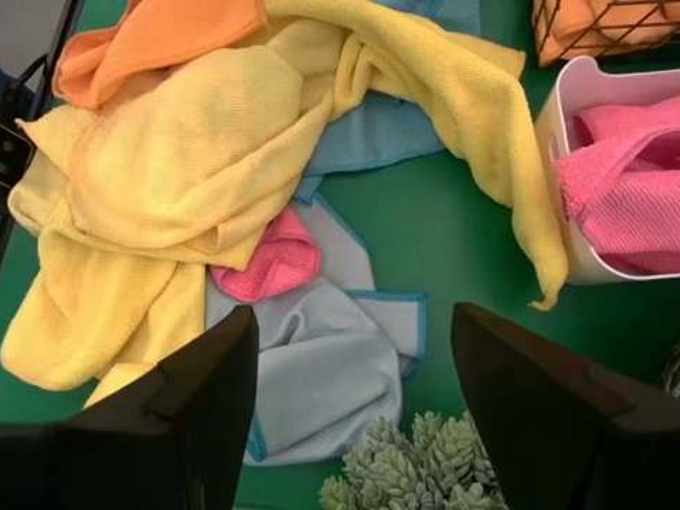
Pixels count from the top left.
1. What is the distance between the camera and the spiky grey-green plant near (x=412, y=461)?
about 23.2 centimetres
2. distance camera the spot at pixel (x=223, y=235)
about 28.9 centimetres
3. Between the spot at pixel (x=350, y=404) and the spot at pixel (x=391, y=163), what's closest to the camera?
the spot at pixel (x=350, y=404)
